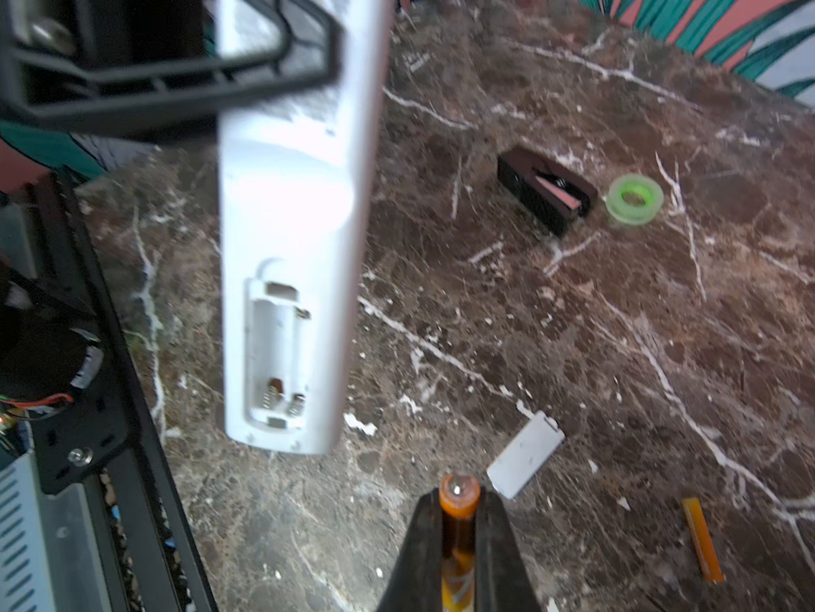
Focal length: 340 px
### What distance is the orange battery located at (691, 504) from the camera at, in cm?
23 cm

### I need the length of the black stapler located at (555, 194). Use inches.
4 in

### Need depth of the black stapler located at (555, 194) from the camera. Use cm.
34 cm

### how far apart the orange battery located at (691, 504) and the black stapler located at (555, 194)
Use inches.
10 in

